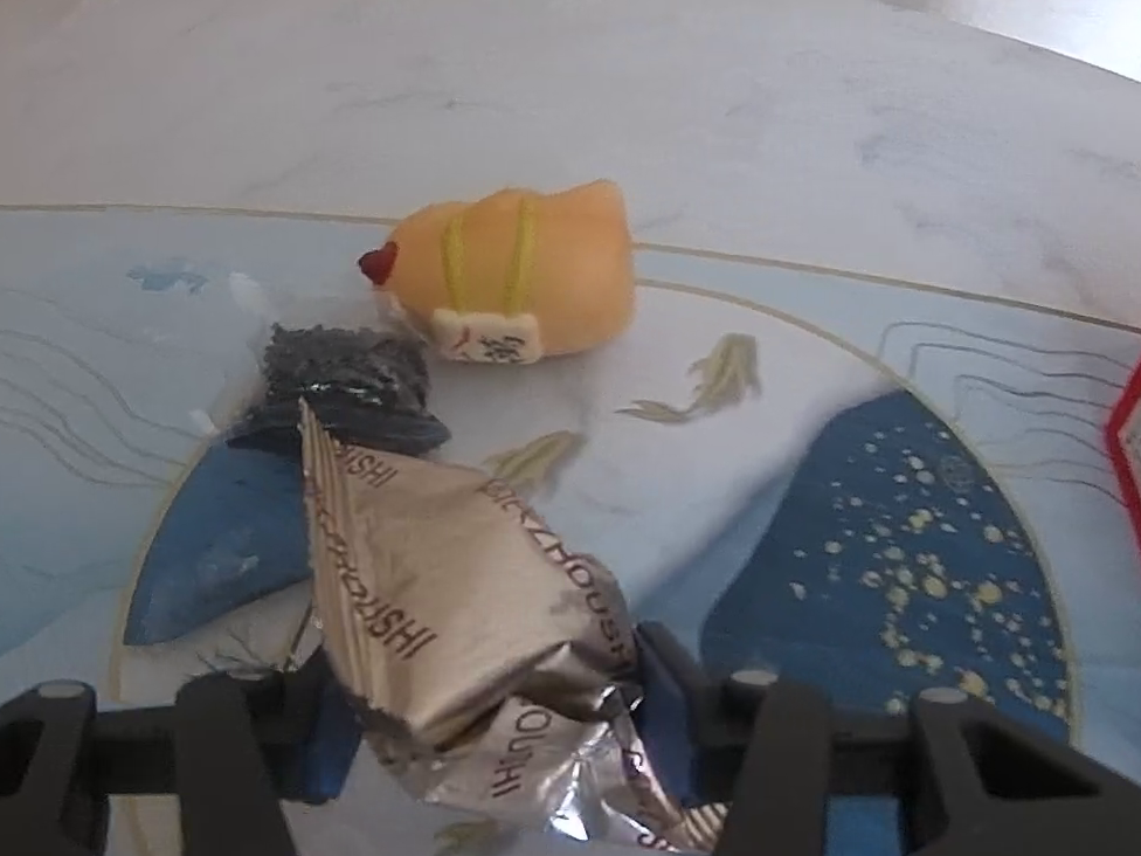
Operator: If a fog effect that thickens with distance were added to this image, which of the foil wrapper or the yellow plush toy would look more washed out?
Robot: The yellow plush toy
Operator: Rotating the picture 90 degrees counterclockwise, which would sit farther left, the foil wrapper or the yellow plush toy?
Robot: The yellow plush toy
